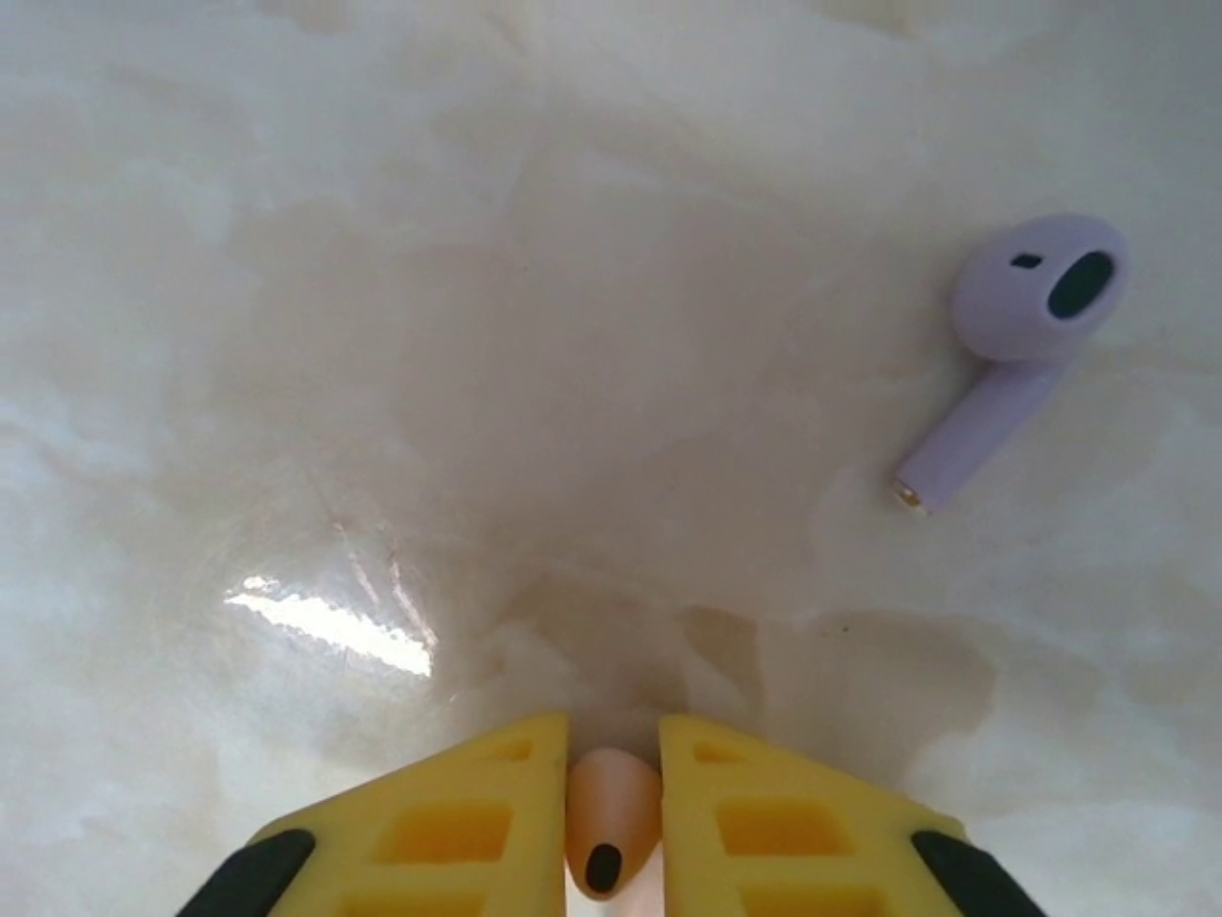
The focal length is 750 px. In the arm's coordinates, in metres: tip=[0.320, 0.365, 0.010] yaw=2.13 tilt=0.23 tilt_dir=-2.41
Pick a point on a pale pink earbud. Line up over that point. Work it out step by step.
Pale pink earbud: at (611, 828)
Going straight down, the gripper lands at: (616, 750)
Gap right in the image ≈ 0.000 m
Gap up in the image ≈ -0.002 m
Image right, in the arm's axes = (cos(yaw), sin(yaw)) = (cos(2.13), sin(2.13)) = (-0.531, 0.848)
Image up, in the arm's axes = (-sin(yaw), cos(yaw)) = (-0.848, -0.531)
Move = gap right × image right + gap up × image up = 0.000 × (-0.531, 0.848) + (-0.002) × (-0.848, -0.531) = (0.002, 0.001) m
Target = tip + move = (0.320, 0.365) + (0.002, 0.001) = (0.322, 0.366) m
Length of the move = √(0.002² + 0.001²) = 0.002 m
Lined up to begin with (within 0.02 m)? 0.002 < 0.02, so yes
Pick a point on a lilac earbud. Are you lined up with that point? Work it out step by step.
Lilac earbud: at (1022, 325)
Going straight down, the gripper lands at: (616, 750)
Gap right in the image ≈ 0.038 m
Gap up in the image ≈ 0.053 m
Image right, in the arm's axes = (cos(yaw), sin(yaw)) = (cos(2.13), sin(2.13)) = (-0.531, 0.848)
Image up, in the arm's axes = (-sin(yaw), cos(yaw)) = (-0.848, -0.531)
Move = gap right × image right + gap up × image up = 0.038 × (-0.531, 0.848) + 0.053 × (-0.848, -0.531) = (-0.065, 0.004) m
Target = tip + move = (0.320, 0.365) + (-0.065, 0.004) = (0.255, 0.369) m
Length of the move = √((-0.065)² + 0.004²) = 0.065 m
Lined up (within 0.02 m)? 0.065 ≥ 0.02, so no
